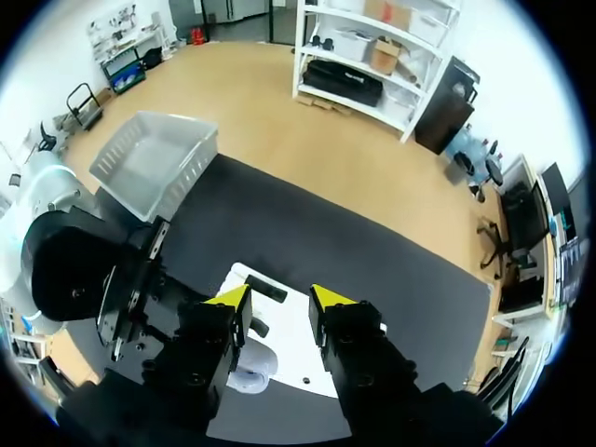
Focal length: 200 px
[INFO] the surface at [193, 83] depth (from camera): 182.2 cm
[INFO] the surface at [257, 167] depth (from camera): 133.7 cm
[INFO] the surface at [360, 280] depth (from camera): 32.1 cm
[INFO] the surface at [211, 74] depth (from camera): 190.3 cm
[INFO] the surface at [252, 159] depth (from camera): 135.9 cm
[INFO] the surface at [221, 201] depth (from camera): 37.3 cm
